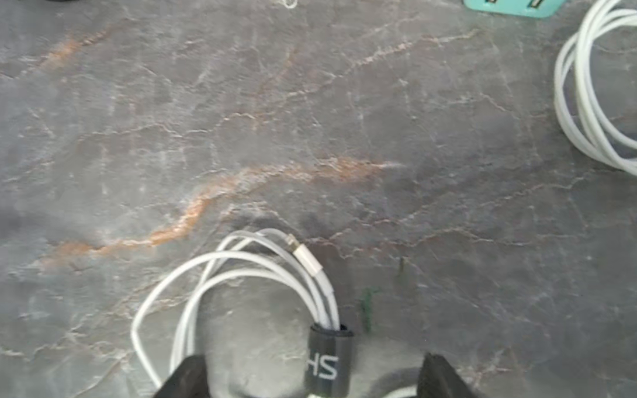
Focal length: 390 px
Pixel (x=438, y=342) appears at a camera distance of 17.0 centimetres.
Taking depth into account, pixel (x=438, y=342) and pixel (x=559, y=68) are 12.0 centimetres apart.
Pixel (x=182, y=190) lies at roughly 18.9 centimetres from the camera.
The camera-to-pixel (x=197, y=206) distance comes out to 18.7 centimetres.
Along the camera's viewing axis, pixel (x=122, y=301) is 18.6 centimetres out.
